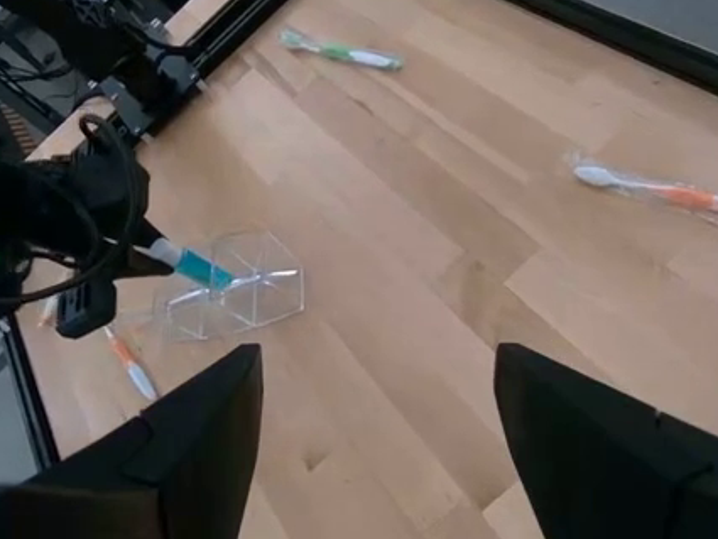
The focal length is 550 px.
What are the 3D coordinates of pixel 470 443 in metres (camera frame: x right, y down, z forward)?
(0.087, 0.137, 0.435)

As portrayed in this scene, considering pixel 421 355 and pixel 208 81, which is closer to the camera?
pixel 421 355

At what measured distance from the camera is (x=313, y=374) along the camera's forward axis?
51.2 cm

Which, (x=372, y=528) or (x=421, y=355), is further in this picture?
(x=421, y=355)

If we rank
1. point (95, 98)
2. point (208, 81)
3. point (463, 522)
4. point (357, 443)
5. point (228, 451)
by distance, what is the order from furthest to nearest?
point (95, 98) → point (208, 81) → point (357, 443) → point (463, 522) → point (228, 451)

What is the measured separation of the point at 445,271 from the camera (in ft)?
1.662

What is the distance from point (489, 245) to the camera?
0.501 metres

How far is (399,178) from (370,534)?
336 millimetres

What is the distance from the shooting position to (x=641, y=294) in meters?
0.434

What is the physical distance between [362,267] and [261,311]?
117 mm

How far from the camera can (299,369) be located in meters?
0.521

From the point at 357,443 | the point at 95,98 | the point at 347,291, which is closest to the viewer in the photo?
the point at 357,443

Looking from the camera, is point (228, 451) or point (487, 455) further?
point (487, 455)

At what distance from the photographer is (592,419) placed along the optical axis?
76 mm

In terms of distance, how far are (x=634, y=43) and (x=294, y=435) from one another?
0.480m

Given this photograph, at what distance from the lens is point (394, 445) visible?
456 millimetres

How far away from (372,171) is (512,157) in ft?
0.473

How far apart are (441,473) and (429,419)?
0.142ft

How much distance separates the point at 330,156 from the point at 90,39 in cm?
33.5

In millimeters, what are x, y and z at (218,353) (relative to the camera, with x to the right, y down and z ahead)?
(-146, 88, 566)

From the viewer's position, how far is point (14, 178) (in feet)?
1.183

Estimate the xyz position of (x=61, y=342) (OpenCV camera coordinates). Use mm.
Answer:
(-374, 91, 669)

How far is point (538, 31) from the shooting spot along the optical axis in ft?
1.911
